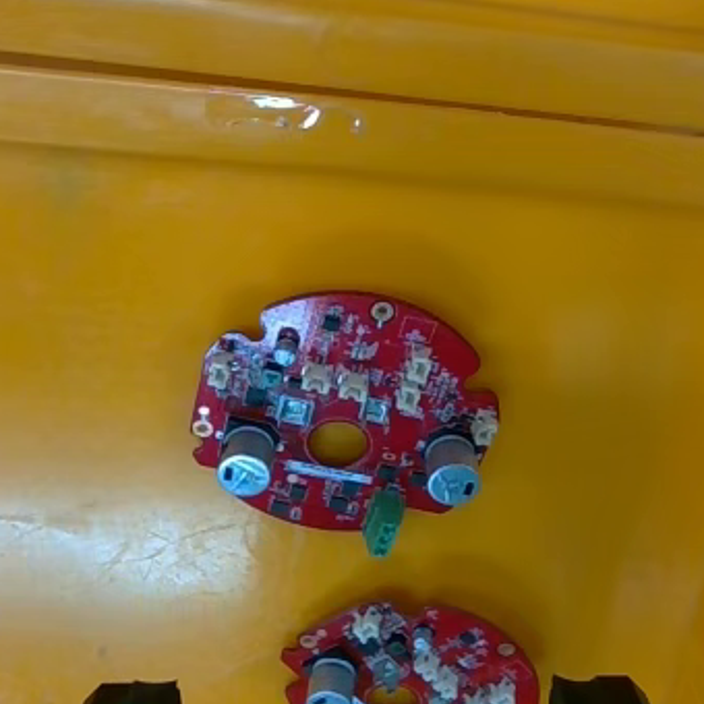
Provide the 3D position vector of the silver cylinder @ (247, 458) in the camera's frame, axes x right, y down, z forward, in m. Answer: -0.036, 0.040, 0.238
